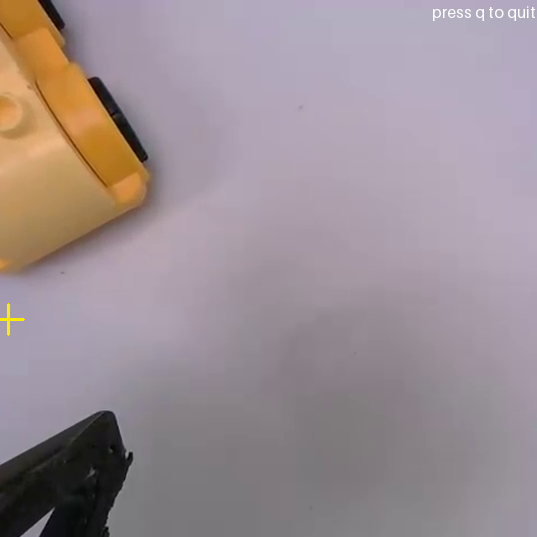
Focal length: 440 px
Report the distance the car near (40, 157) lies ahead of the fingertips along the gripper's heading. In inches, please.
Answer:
1.5
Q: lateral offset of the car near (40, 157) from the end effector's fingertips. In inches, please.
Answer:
2.9 left
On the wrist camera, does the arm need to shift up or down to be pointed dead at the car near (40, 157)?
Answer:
up
